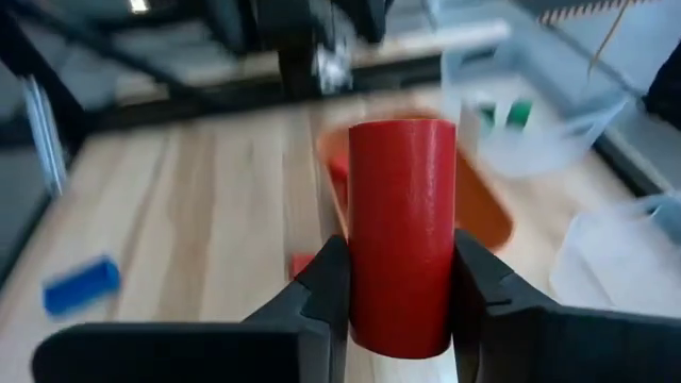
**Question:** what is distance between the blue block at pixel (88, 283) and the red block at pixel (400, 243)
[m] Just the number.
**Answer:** 0.404

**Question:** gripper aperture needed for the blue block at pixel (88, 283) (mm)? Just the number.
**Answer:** 36

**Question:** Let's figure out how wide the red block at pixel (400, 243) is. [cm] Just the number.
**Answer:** 2.6

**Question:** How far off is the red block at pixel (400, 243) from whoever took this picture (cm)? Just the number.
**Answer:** 8.2

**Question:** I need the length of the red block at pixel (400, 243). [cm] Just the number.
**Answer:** 5.7

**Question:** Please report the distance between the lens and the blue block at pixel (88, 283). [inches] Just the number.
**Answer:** 14.1

